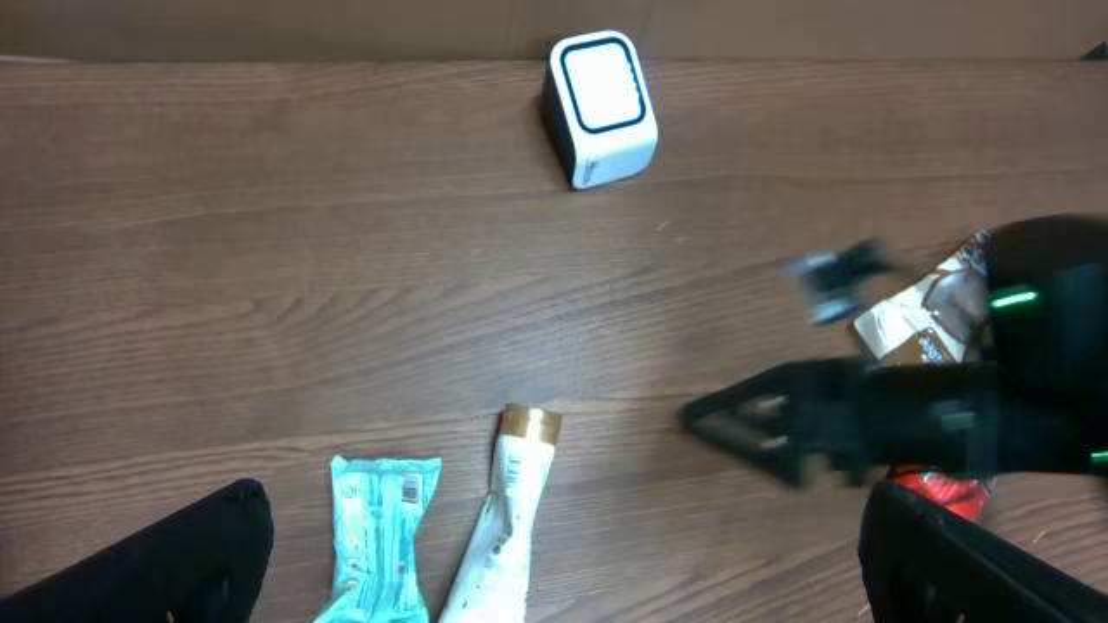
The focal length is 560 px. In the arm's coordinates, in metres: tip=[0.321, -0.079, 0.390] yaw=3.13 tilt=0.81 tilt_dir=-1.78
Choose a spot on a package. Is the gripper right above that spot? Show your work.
Package: pixel (383, 490)
Going straight down, the gripper lands at: (459, 509)
Gap right in the picture ≈ -0.060 m
Gap up in the picture ≈ 0.013 m
Picture right, in the arm's axes = (cos(yaw), sin(yaw)) = (cos(3.13), sin(3.13)) = (-1.000, 0.012)
Picture up, in the arm's axes = (-sin(yaw), cos(yaw)) = (-0.012, -1.000)
Move = gap right × picture right + gap up × picture up = -0.060 × (-1.000, 0.012) + 0.013 × (-0.012, -1.000) = (0.060, -0.014) m
New position = tip + move = (0.321, -0.079) + (0.060, -0.014) = (0.381, -0.093) m
Length of the move = √(0.060² + (-0.014)²) = 0.062 m
Lined up (within 0.02 m)? 0.062 ≥ 0.02, so no
